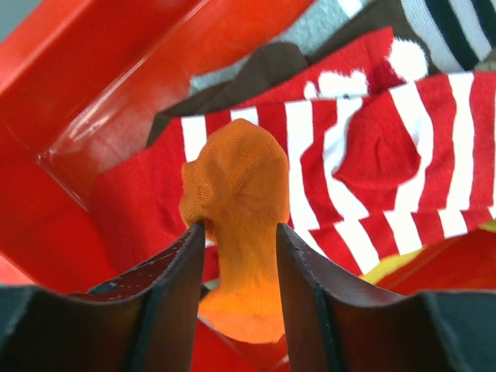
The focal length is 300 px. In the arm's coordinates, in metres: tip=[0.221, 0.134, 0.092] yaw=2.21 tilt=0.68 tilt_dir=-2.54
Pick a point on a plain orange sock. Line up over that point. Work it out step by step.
Plain orange sock: pixel (237, 178)
Where the gripper would land: (240, 229)
Error right in the picture ≈ -0.002 m
Error up in the picture ≈ 0.026 m
Picture right, in the arm's axes = (cos(yaw), sin(yaw)) = (cos(2.21), sin(2.21)) = (-0.597, 0.803)
Picture up, in the arm's axes = (-sin(yaw), cos(yaw)) = (-0.803, -0.597)
Move = error right * picture right + error up * picture up = -0.002 * (-0.597, 0.803) + 0.026 * (-0.803, -0.597) = (-0.020, -0.017) m
Goal = tip + move = (0.221, 0.134) + (-0.020, -0.017) = (0.201, 0.117) m
Distance to move = sqrt((-0.020)^2 + (-0.017)^2) = 0.026 m
Lined up already (within 0.02 m)? 0.026 >= 0.02, so no
